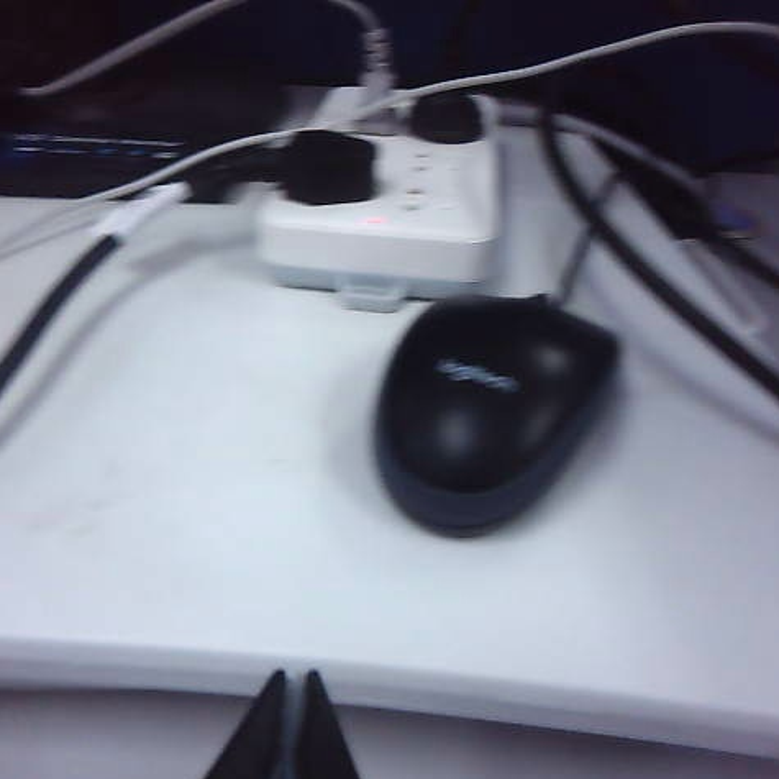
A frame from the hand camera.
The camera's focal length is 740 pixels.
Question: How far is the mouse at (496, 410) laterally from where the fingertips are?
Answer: 4.2 centimetres to the right.

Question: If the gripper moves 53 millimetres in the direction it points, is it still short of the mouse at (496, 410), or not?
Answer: Yes.

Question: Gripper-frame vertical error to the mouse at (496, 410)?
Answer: 2.6 centimetres down.

